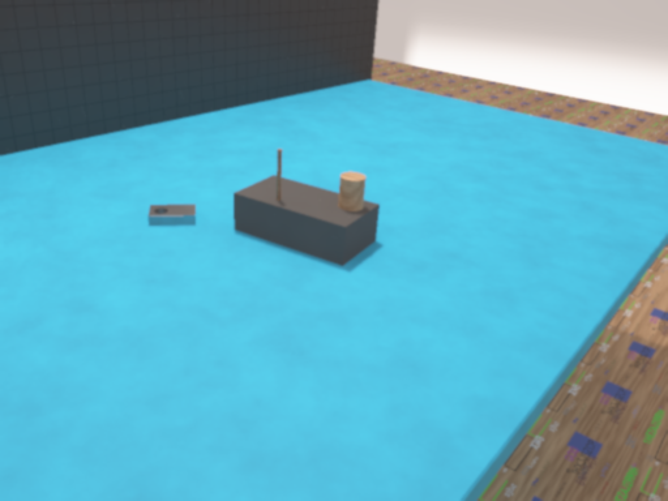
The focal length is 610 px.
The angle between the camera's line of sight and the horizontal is 27°.
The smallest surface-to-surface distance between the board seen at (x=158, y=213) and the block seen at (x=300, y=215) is 5.4 cm.
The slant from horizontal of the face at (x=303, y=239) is 90°.
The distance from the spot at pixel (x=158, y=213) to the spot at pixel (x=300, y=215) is 21.6 cm.
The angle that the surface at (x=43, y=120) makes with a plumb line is 0°.
